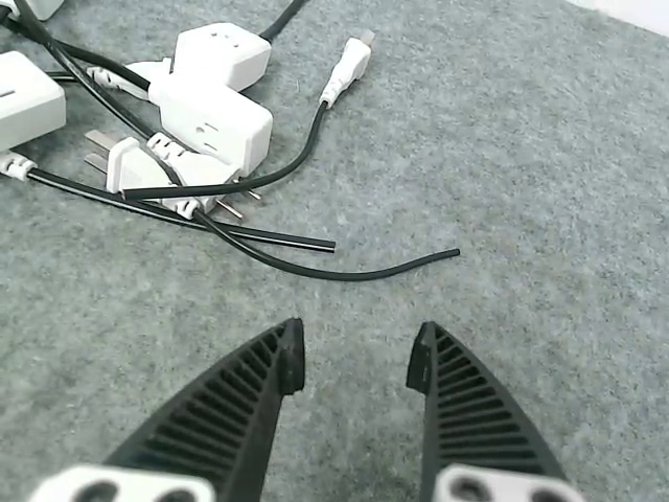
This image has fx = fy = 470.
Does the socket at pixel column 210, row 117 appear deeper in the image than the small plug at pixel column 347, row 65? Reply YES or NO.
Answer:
NO
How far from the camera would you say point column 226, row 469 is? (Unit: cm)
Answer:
8 cm
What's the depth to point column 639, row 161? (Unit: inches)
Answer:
11 in
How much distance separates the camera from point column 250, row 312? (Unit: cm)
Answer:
18 cm
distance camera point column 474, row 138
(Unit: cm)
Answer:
26 cm
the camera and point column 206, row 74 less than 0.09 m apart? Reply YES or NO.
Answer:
NO
